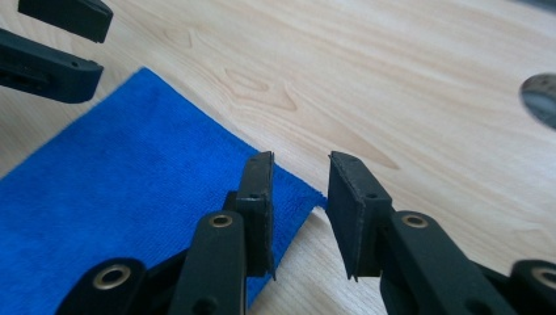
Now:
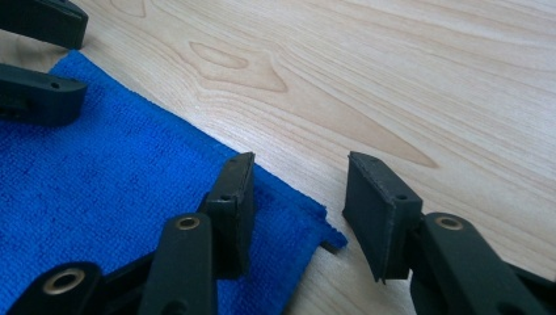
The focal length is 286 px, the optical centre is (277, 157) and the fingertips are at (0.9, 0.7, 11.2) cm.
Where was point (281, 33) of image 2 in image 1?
[293, 67]
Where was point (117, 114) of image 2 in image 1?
[169, 111]
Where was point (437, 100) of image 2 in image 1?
[403, 123]
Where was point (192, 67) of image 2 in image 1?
[226, 87]
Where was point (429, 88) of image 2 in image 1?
[398, 114]
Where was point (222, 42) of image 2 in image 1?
[249, 71]
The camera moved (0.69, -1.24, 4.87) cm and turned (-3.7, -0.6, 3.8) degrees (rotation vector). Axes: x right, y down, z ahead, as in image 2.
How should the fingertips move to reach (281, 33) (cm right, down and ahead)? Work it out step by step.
Match in image 1: (293, 67)
Lens distortion: small
Corrected for the turn = (293, 67) rotated by (3.7, 0.6, -3.8) degrees = (290, 45)
Shift in y = 45 − 33 = 12 px
Pixels from centre = 45 − 157 = -112 px
Depth = (focal length × move down − pixels from centre × move ahead) ÷ shift = (286 × (-1.24) − (-112) × 4.87) ÷ 12 = (-354.64 − (-545.44)) ÷ 12 = 190.8 ÷ 12 = 15.9 cm
Right of the camera = (x − centre x) × depth ÷ focal length = (281 − 277) × 15.9 ÷ 286 = 0.2 cm
Down from the camera = (y − centre y) × depth ÷ focal length = (33 − 157) × 15.9 ÷ 286 = -6.9 cm
Offset = (right, down, depth) − fingertips = (0.2, -6.9, 15.9) − (0.9, 0.7, 11.2) = (-0.7, -7.6, 4.7) cm
Would closing now pinch that exact spot? no
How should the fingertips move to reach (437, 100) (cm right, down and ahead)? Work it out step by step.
Match in image 1: (403, 123)
Lens distortion: small
Corrected for the turn = (403, 123) rotated by (3.7, 0.6, -3.8) degrees = (405, 95)
Shift in x = 405 − 437 = -32 px
Pixels from centre = 405 − 277 = 128 px
Depth = (focal length × move right − pixels from centre × move ahead) ÷ shift = (286 × 0.69 − 128 × 4.87) ÷ (-32) = (197.34 − 623.36) ÷ (-32) = -426.02 ÷ (-32) = 13.3 cm
Right of the camera = (x − centre x) × depth ÷ focal length = (437 − 277) × 13.3 ÷ 286 = 7.4 cm
Down from the camera = (y − centre y) × depth ÷ focal length = (100 − 157) × 13.3 ÷ 286 = -2.7 cm
Offset = (right, down, depth) − fingertips = (7.4, -2.7, 13.3) − (0.9, 0.7, 11.2) = (6.5, -3.4, 2.1) cm
Would closing now pinch that exact spot? no
